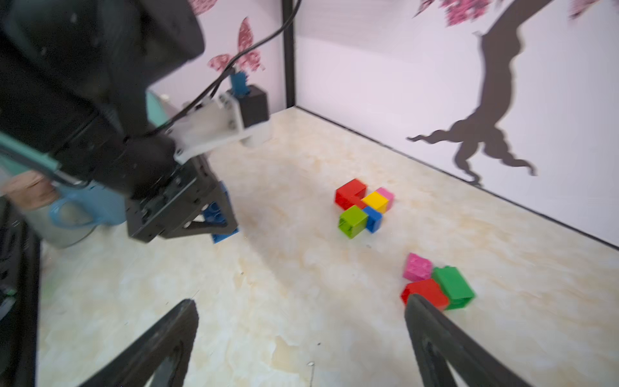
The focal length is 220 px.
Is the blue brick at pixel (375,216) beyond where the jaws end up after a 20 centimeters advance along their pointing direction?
Yes
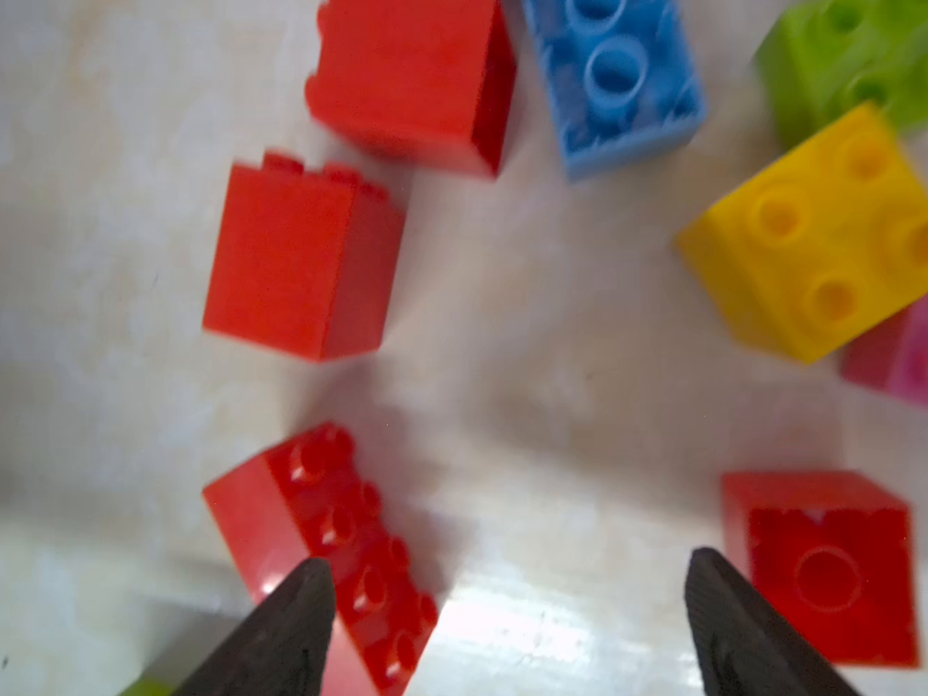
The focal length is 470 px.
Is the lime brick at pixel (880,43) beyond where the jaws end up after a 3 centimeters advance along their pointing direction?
Yes
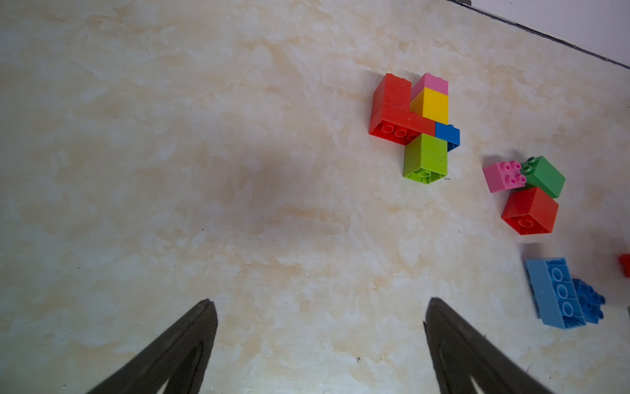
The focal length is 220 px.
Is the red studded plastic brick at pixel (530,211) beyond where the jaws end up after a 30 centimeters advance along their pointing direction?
No
